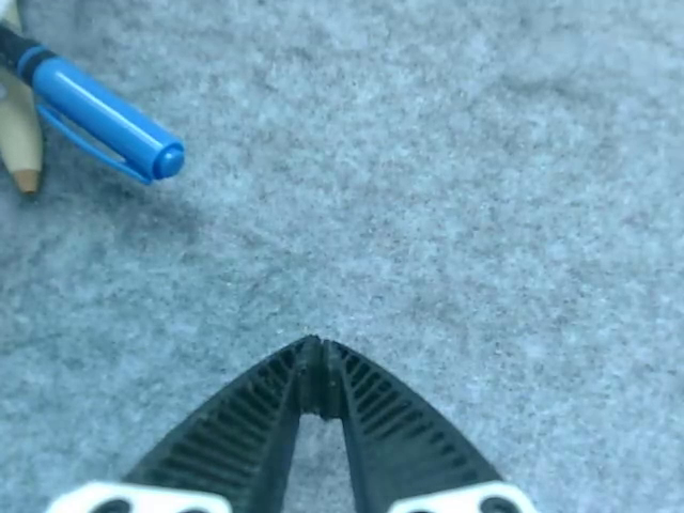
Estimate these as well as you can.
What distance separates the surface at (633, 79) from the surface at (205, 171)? Roughly 13.7 cm
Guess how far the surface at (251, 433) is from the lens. Roughly 9.1 cm
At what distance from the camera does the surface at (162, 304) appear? Roughly 13.5 cm
